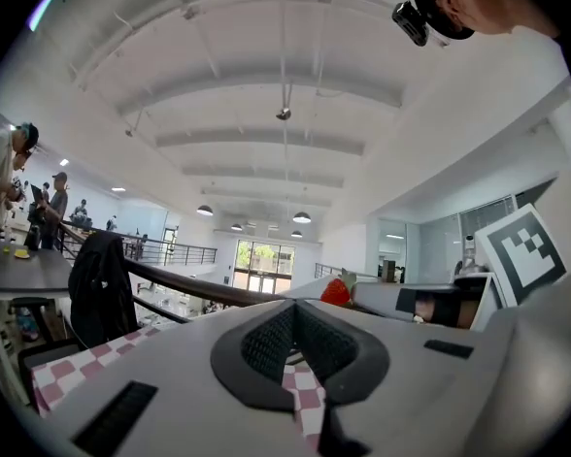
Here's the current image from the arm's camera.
Question: Estimate depth: the strawberry.
Answer: 0.15 meters

